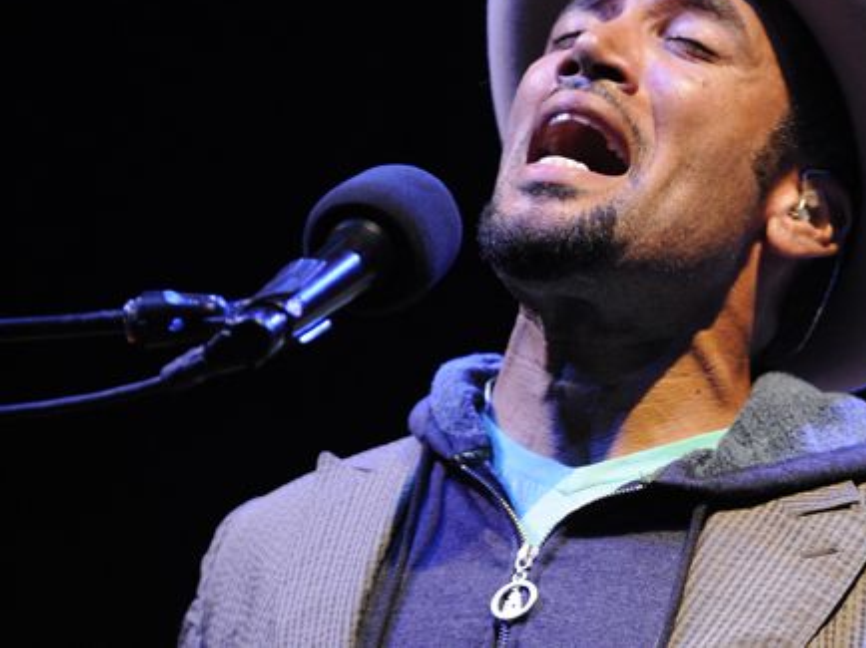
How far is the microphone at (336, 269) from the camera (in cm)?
519.5
